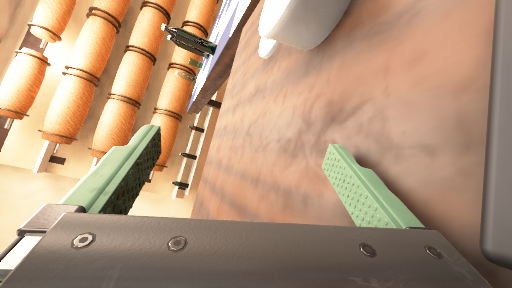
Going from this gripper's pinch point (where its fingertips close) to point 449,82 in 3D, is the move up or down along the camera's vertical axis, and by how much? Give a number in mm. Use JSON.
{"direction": "up", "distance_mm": 33}

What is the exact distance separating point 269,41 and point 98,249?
39.4cm

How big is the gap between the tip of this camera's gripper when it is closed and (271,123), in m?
0.15

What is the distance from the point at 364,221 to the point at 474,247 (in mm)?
39

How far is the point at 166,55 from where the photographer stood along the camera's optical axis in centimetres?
400.2

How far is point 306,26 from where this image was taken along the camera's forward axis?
0.716ft

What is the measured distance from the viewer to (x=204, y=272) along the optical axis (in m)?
0.05

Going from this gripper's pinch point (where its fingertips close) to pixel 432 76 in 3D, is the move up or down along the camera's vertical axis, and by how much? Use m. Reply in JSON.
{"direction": "up", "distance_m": 0.038}

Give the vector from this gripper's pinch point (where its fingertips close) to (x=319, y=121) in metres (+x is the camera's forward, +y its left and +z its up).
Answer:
(0.049, -0.062, 0.023)

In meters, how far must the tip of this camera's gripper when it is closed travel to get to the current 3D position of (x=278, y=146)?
0.11

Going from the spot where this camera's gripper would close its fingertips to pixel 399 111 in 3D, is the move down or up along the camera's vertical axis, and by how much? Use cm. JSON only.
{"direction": "up", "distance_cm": 2.2}

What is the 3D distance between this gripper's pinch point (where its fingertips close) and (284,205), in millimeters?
89

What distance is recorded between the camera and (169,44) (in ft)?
13.24

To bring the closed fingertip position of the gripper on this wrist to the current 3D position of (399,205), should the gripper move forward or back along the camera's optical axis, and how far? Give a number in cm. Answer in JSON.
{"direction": "back", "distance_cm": 4.8}

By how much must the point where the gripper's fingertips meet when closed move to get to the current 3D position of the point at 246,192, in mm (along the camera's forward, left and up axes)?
(155, 7, -63)

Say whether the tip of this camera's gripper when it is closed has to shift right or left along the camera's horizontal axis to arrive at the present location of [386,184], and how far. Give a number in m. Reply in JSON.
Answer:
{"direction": "right", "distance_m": 0.078}

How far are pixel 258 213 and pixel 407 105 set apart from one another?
7.21 inches

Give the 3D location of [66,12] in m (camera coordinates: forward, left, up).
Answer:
(3.138, 2.603, 1.806)

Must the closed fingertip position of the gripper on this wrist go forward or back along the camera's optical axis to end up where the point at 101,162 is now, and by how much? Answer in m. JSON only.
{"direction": "back", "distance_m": 0.054}

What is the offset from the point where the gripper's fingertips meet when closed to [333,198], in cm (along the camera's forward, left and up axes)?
(0.8, -6.0, -3.6)
